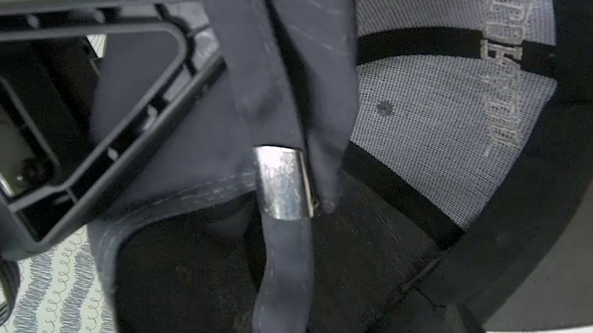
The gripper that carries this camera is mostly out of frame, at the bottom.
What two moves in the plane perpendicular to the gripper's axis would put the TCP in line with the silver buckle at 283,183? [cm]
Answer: 1.6 cm to the left / 3.1 cm up
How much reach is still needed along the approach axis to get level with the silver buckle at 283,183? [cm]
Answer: 1.5 cm
